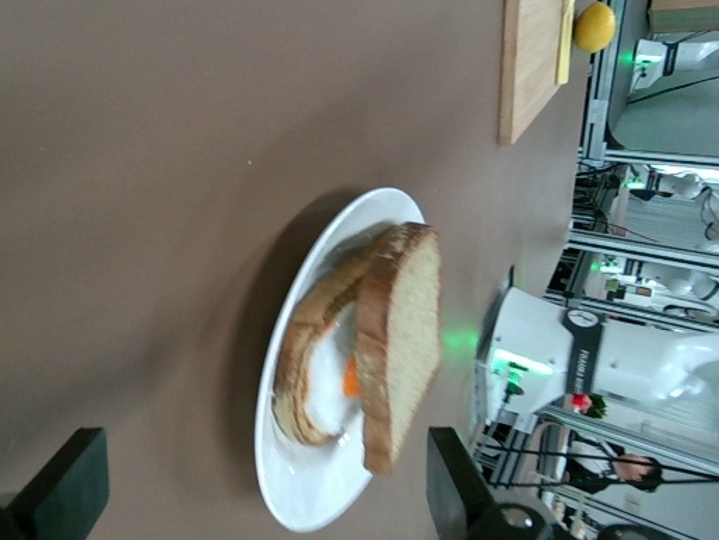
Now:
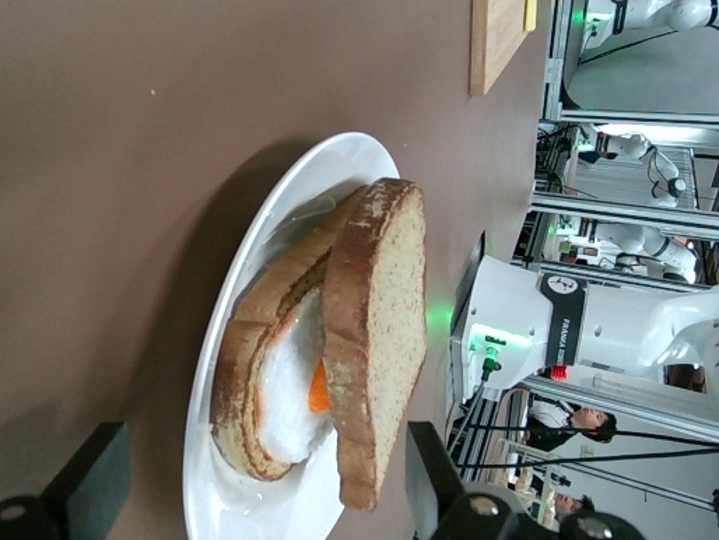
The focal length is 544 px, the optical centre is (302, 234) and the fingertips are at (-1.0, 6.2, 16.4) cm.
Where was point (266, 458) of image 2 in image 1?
[309, 426]
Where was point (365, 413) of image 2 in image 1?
[384, 395]
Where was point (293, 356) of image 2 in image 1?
[333, 350]
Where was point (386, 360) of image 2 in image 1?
[403, 359]
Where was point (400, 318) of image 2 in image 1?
[416, 329]
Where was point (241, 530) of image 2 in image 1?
[288, 481]
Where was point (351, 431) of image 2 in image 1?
[373, 409]
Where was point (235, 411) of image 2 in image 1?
[290, 386]
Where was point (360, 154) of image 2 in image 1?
[392, 203]
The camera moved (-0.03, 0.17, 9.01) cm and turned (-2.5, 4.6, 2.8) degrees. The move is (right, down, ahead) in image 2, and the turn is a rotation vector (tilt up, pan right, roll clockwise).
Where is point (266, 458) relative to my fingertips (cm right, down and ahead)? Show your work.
Match in image 1: (309, 426)
Lens distortion: small
Without the rotation = (309, 426) rotated by (2.5, -4.6, -2.8) degrees = (274, 400)
Disparity in y = 400 − 458 = -58 px
Pixels from centre = 400 − 234 = 166 px
Depth = (focal length × move down − pixels from centre × move ahead) / disparity = (544 × 0.17 − 166 × 9.01) / (-58) = (92.48 − 1495.66) / (-58) = -1403.18 / (-58) = 24.2 cm
Right of the camera = (x − centre x) × depth / focal length = (266 − 302) × 24.2 / 544 = -1.6 cm
Down from the camera = (y − centre y) × depth / focal length = (458 − 234) × 24.2 / 544 = 10.0 cm
Offset = (right, down, depth) − fingertips = (-1.6, 10.0, 24.2) − (-1.0, 6.2, 16.4) = (-0.6, 3.8, 7.8) cm
Between the fingers? no
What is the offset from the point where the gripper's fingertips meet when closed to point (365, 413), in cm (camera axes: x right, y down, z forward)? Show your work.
Match in image 1: (384, 395)
Lens distortion: small
Without the rotation = (384, 395) rotated by (2.5, -4.6, -2.8) degrees = (346, 365)
Disparity in y = 365 − 413 = -48 px
Pixels from centre = 365 − 234 = 131 px
Depth = (focal length × move down − pixels from centre × move ahead) / disparity = (544 × 0.17 − 131 × 9.01) / (-48) = (92.48 − 1180.31) / (-48) = -1087.83 / (-48) = 22.7 cm
Right of the camera = (x − centre x) × depth / focal length = (365 − 302) × 22.7 / 544 = 2.6 cm
Down from the camera = (y − centre y) × depth / focal length = (413 − 234) × 22.7 / 544 = 7.5 cm
Offset = (right, down, depth) − fingertips = (2.6, 7.5, 22.7) − (-1.0, 6.2, 16.4) = (3.6, 1.3, 6.3) cm
Between the fingers? no
